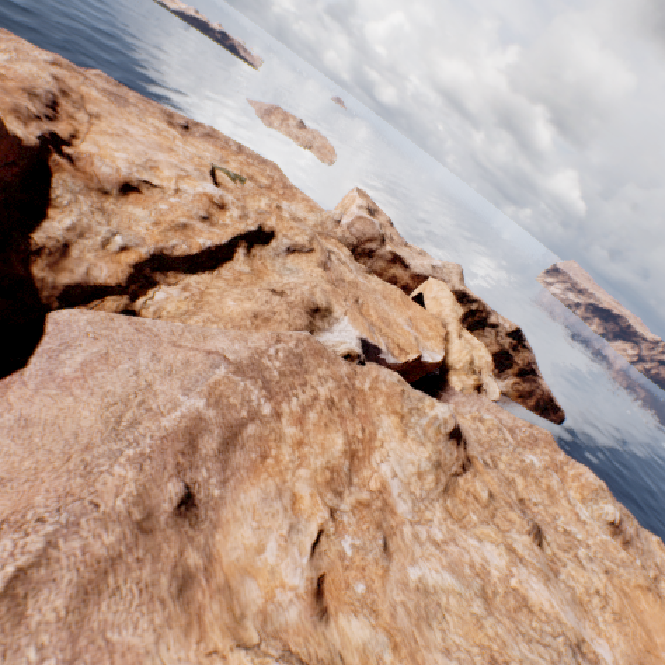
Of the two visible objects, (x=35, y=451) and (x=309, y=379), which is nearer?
(x=35, y=451)

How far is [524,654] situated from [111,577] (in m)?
17.3

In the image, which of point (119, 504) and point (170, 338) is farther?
point (170, 338)

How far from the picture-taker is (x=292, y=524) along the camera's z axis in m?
19.5

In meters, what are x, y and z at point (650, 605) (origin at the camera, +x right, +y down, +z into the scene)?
(20.25, 17.26, 28.27)

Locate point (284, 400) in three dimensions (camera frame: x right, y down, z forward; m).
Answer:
(-2.40, 3.44, 23.63)

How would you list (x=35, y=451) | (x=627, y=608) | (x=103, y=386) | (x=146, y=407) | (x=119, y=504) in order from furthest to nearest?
(x=627, y=608), (x=103, y=386), (x=146, y=407), (x=35, y=451), (x=119, y=504)

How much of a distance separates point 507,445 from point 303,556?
1058 inches

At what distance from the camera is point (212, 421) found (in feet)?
64.5

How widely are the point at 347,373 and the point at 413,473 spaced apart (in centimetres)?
722

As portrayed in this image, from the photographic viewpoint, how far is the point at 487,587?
2292cm

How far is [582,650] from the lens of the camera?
23.0 m

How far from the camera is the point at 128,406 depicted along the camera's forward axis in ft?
63.6

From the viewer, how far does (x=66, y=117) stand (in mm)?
33177

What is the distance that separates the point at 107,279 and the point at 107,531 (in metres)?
16.1

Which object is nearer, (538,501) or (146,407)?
(146,407)

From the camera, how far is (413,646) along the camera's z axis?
18524mm

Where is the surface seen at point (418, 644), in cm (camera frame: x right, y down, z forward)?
(356, 1254, 1875)

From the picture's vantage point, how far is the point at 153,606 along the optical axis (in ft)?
45.6

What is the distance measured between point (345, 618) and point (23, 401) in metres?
14.9

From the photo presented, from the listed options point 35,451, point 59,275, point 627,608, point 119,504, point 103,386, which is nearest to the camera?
point 119,504

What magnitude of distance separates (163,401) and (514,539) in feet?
72.4

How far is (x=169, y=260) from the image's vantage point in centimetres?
3047
